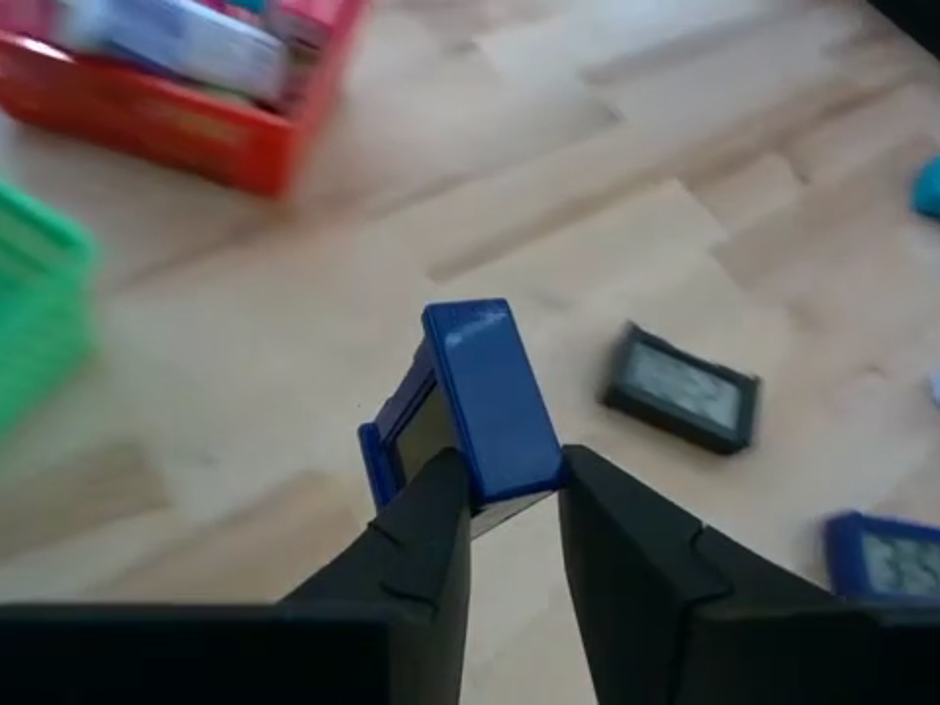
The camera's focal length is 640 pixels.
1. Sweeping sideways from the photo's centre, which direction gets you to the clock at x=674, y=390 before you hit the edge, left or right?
right
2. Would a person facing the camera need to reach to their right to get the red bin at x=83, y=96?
yes
